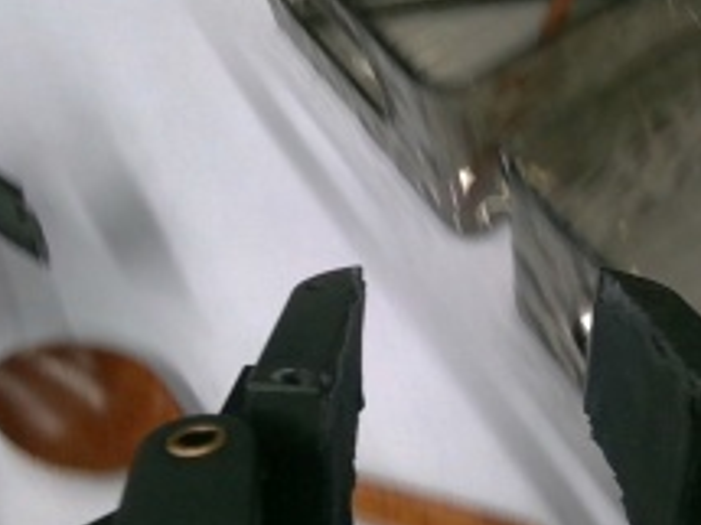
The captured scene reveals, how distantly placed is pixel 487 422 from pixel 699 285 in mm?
81

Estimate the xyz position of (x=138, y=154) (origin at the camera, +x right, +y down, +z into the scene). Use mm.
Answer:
(-87, -44, 301)

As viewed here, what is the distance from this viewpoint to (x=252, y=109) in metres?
0.300

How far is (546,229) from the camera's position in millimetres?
160

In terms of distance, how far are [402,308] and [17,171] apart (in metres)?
0.183

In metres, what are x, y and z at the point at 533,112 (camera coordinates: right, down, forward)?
(0.053, -0.044, 0.203)

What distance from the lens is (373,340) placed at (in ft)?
0.769

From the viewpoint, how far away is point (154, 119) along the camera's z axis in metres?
0.310

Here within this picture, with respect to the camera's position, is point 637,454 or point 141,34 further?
point 141,34

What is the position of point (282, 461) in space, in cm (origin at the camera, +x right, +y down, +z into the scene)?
(-0.7, 2.0, 7.2)

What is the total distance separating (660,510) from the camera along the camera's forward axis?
7.4cm

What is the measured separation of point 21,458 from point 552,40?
0.699 ft

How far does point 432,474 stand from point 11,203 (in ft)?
0.487

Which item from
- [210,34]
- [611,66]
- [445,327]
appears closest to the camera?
[611,66]

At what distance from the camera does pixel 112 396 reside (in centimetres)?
23.0

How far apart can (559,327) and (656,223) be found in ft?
0.220

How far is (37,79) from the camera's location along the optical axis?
1.114 ft

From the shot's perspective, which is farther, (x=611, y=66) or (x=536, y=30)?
(x=536, y=30)

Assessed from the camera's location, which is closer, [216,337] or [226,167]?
[216,337]

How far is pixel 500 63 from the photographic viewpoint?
0.179 meters

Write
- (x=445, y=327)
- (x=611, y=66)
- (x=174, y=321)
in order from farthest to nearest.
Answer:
1. (x=174, y=321)
2. (x=445, y=327)
3. (x=611, y=66)

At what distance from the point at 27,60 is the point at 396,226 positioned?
210 mm

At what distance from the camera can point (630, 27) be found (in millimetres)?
194
